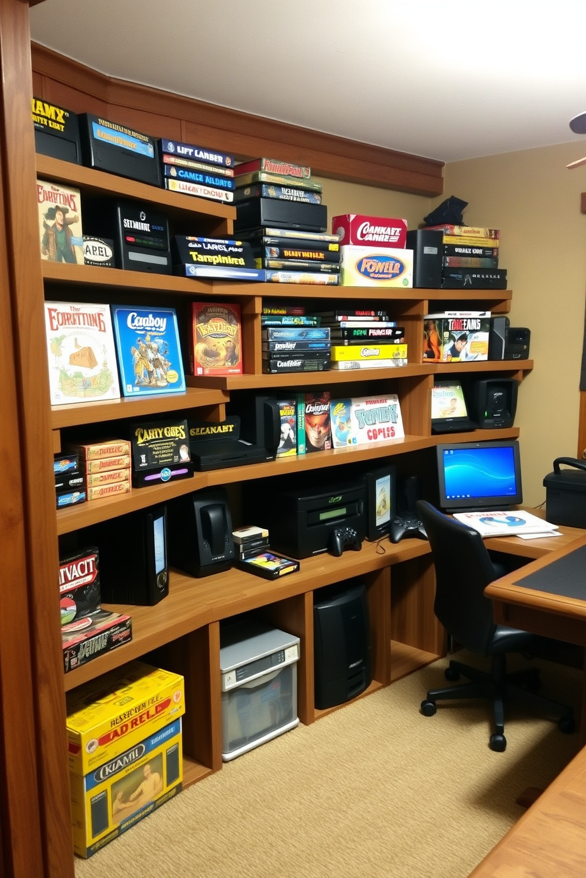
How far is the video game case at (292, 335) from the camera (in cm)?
289.6
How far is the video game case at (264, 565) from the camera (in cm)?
282.4
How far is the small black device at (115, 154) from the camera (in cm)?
218.0
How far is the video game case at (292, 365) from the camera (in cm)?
289.6
